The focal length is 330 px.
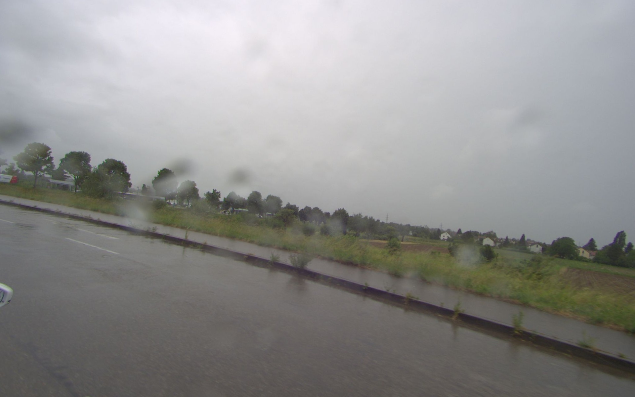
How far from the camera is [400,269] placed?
947 centimetres

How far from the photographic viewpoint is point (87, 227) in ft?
43.2

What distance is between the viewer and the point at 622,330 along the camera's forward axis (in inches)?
241

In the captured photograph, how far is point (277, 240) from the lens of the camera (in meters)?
14.2

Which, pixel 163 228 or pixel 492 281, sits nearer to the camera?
pixel 492 281

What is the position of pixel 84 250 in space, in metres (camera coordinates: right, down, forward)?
(-5.73, 1.00, 7.96)

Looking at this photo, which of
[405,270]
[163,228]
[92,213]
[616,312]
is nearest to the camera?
[616,312]

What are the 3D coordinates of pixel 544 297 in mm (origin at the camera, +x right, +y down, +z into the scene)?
(5204, 2014, 7544)

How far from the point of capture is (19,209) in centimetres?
1597

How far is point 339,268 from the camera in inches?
397

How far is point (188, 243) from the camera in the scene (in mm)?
11140

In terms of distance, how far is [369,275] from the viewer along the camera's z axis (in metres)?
9.14

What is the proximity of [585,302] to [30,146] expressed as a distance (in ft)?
304

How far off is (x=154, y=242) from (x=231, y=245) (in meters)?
2.57

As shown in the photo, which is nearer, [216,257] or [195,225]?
[216,257]

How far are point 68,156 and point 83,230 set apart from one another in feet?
276

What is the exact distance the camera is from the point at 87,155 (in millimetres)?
79233

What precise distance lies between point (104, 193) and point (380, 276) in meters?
60.3

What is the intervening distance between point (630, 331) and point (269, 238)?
455 inches

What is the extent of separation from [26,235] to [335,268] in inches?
336

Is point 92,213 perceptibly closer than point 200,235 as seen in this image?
No

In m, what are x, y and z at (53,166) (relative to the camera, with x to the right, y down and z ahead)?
(-58.48, -8.67, 71.77)

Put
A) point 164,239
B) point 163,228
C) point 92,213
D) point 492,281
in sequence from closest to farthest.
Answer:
point 492,281, point 164,239, point 163,228, point 92,213
